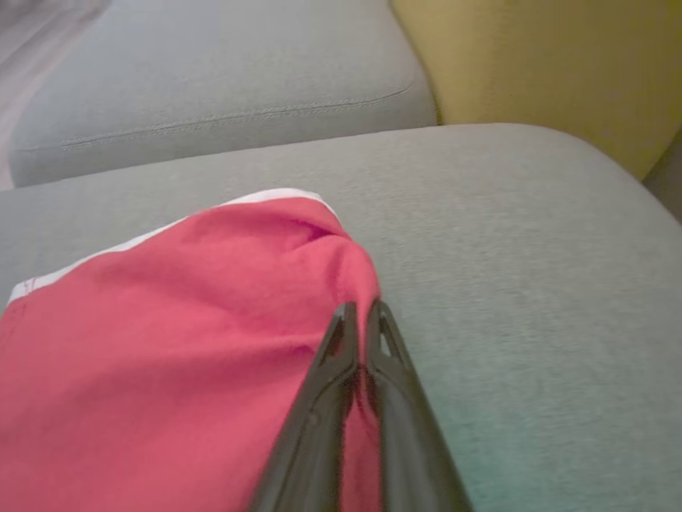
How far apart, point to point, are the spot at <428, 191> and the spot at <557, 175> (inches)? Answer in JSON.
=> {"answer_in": 4.4}
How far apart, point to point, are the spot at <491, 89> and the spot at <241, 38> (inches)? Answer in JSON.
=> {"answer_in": 14.7}
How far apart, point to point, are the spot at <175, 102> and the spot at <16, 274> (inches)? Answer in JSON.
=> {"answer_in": 11.5}
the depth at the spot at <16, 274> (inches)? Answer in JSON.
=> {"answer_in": 9.6}
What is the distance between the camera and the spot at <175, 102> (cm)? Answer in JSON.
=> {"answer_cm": 45.3}
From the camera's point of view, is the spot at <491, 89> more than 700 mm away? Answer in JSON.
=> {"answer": false}
